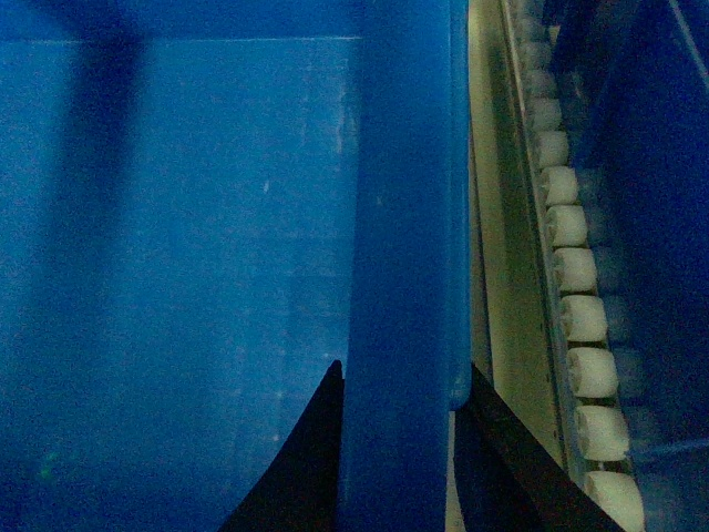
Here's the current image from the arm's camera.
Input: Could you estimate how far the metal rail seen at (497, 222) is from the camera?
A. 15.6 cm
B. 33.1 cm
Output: B
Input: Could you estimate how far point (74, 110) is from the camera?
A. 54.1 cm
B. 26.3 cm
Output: B
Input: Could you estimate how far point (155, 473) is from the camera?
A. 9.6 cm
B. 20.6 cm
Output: B
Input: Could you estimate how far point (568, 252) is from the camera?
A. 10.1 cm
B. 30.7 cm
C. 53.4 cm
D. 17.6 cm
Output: B
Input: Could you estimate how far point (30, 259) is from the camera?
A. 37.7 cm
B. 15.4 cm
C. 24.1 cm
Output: C
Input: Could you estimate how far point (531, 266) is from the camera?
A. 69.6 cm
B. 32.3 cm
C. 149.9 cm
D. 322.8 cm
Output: B
